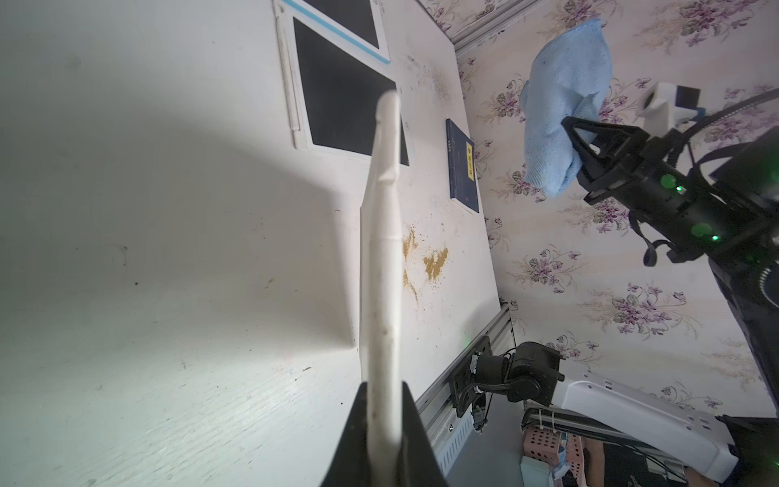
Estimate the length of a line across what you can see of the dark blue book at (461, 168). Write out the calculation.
True size ≈ 18.1 cm
Opposite edges: (459, 128), (464, 205)
Size in pixels = √((464 − 459)² + (205 − 128)²) = 77 px
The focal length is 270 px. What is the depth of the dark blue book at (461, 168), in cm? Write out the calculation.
Depth = focal length × true size / size in pixels = 270 × 18.1 / 77 = 63.5 cm
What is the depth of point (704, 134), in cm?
55.7
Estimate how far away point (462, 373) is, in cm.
50.0
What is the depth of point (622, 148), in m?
0.330
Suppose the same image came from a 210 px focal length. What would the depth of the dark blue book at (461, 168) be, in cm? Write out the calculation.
Depth = focal length × true size / size in pixels = 210 × 18.1 / 77 = 49.4 cm
